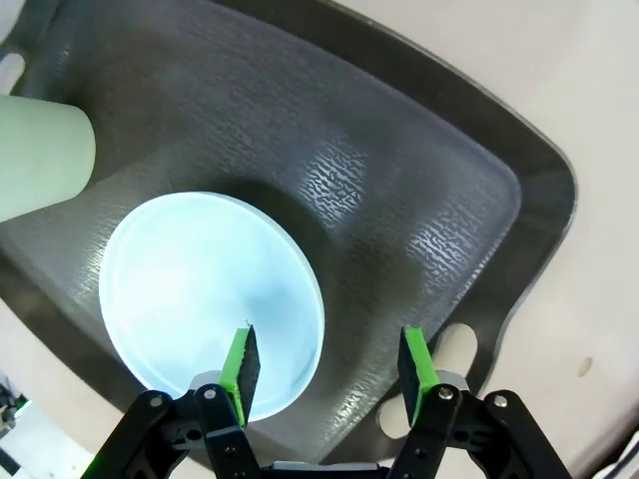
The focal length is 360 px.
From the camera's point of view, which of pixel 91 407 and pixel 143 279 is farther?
pixel 91 407

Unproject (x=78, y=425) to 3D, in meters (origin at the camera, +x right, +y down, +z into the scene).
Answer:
(-0.252, 0.183, 0.278)

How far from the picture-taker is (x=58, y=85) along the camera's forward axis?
193 millimetres

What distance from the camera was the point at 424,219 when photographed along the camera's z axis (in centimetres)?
18.6

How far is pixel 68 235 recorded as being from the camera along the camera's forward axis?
218mm

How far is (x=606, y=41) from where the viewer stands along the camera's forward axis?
0.15 meters

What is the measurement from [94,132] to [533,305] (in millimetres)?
299

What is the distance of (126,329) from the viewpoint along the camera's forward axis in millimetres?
167

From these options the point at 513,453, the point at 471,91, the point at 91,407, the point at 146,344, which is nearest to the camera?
the point at 513,453

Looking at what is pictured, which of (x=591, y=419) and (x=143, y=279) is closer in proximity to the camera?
(x=143, y=279)

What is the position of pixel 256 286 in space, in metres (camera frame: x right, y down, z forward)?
(-0.030, 0.018, 0.158)

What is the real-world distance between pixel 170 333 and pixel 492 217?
0.18 m

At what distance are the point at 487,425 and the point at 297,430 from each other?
0.17m

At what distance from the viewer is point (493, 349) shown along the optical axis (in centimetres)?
16.7

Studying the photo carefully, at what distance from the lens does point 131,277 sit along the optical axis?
16.1 cm

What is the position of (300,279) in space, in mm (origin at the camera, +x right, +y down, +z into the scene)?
(-10, 14, 149)

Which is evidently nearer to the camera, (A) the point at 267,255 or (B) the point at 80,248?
(A) the point at 267,255

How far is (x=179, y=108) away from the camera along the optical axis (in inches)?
7.40

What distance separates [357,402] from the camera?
0.22 meters

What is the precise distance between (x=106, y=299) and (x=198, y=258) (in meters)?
0.06

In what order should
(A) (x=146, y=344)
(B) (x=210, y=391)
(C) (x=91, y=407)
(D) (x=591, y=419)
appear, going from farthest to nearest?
(C) (x=91, y=407) → (D) (x=591, y=419) → (A) (x=146, y=344) → (B) (x=210, y=391)

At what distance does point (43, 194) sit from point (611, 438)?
45.0 cm

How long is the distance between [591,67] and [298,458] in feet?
1.08
